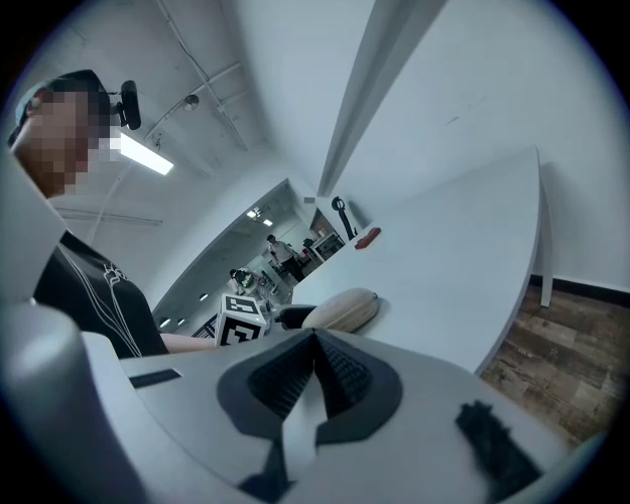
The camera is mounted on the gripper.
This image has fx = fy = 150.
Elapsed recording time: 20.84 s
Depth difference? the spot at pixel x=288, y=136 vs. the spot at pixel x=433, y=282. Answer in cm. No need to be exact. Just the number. 141
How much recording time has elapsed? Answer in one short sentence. The elapsed recording time is 20.84 seconds.
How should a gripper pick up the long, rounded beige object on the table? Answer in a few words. Gently, across its narrow middle
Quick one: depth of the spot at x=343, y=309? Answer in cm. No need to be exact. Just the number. 26
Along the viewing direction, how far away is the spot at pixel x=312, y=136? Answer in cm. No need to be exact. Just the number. 124
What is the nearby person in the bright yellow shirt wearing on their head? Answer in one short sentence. The nearby person's shirt is black, not yellow, and they are wearing a cap.
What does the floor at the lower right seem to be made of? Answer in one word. Wood
